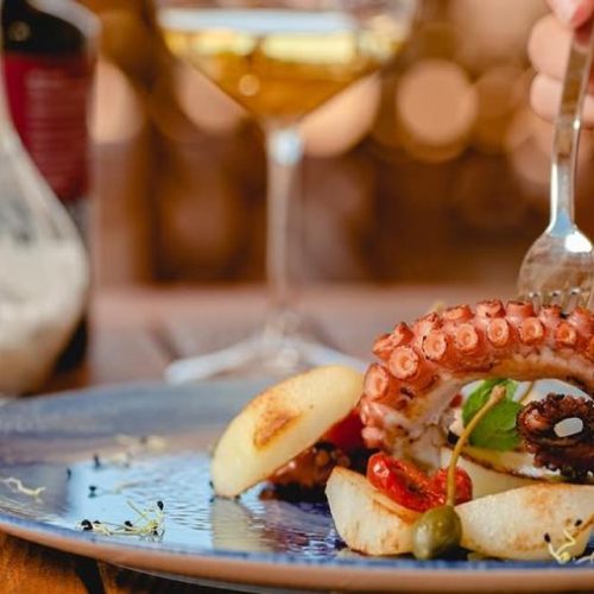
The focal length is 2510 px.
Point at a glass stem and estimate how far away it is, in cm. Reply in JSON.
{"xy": [280, 221], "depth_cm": 116.4}
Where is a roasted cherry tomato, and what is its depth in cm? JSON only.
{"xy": [415, 484], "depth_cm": 70.3}
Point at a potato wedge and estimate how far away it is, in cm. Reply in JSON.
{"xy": [282, 425], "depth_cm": 74.1}
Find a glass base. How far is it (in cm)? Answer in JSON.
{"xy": [263, 356], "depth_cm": 110.2}
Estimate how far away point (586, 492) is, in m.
0.674
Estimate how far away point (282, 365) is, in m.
1.085
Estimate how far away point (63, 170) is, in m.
1.086
